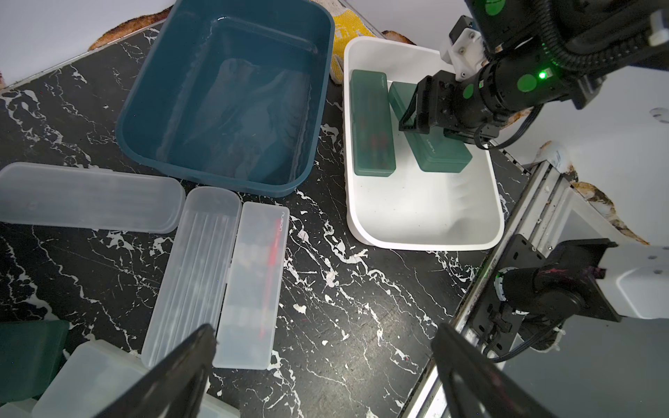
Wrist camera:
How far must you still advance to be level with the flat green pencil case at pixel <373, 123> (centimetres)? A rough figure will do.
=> 33 centimetres
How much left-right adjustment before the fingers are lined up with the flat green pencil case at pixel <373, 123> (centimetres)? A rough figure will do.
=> 7 centimetres right
